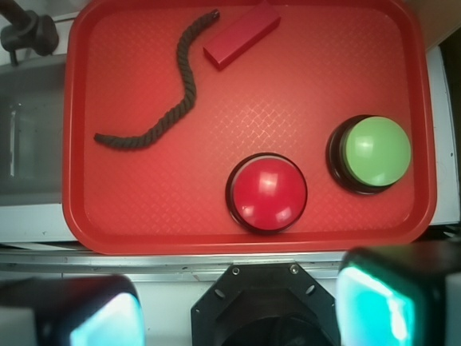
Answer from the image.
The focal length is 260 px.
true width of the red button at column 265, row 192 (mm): 83
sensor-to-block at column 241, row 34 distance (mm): 290
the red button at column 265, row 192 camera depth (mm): 263
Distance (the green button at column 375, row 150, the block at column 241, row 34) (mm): 194
